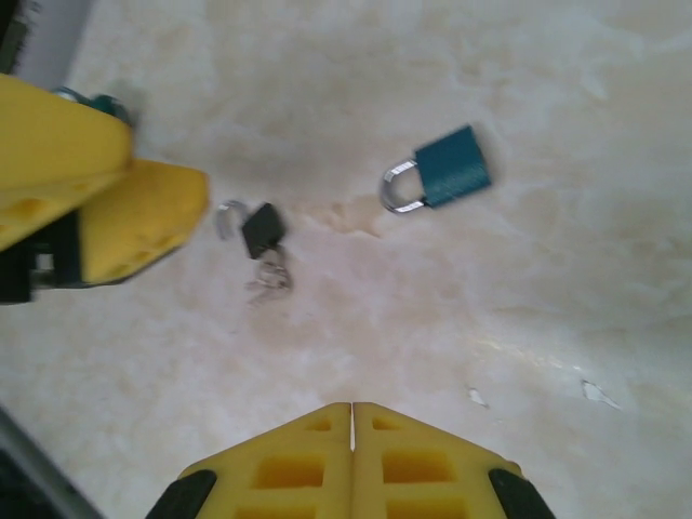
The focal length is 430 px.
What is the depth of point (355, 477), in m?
0.063
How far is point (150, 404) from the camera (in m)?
0.339
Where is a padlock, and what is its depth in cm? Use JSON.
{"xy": [450, 164], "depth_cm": 22.9}
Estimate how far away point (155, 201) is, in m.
0.170
